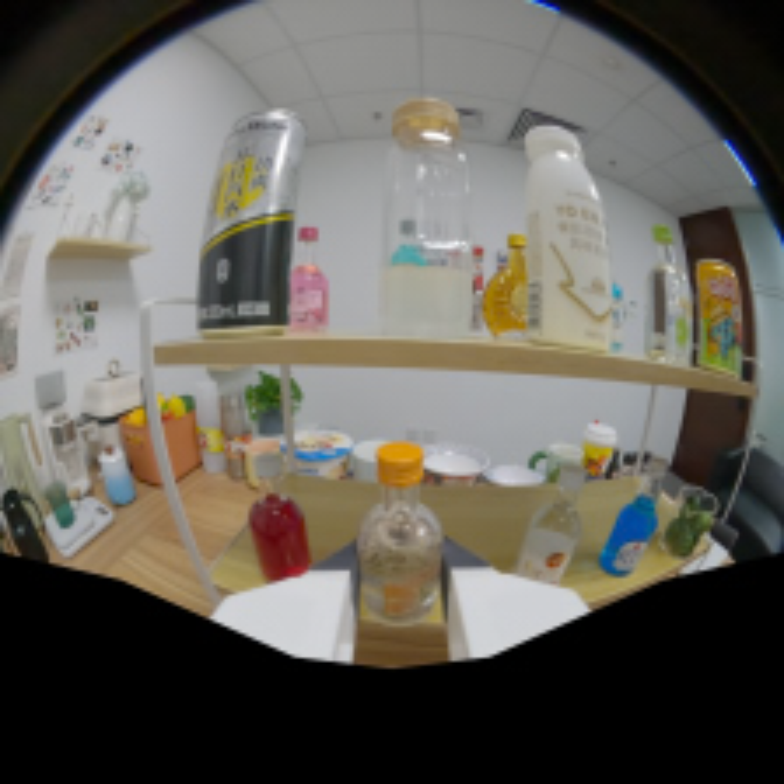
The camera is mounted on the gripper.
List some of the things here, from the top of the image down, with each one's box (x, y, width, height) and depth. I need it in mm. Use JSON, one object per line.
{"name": "glass bottle with cork lid", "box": [382, 98, 90, 238], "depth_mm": 127}
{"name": "black and silver can", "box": [196, 108, 108, 228], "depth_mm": 121}
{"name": "white bottle", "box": [525, 126, 87, 228], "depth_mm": 122}
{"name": "pink bottle", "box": [290, 228, 39, 104], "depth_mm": 243}
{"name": "yellow liquid bottle", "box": [483, 234, 45, 102], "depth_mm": 234}
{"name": "green potted plant", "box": [245, 371, 59, 63], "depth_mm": 1320}
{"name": "white bottle", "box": [196, 378, 32, 94], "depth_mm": 600}
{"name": "clear glass bottle", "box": [514, 444, 70, 140], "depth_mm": 155}
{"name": "red liquid bottle", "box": [248, 452, 64, 129], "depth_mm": 166}

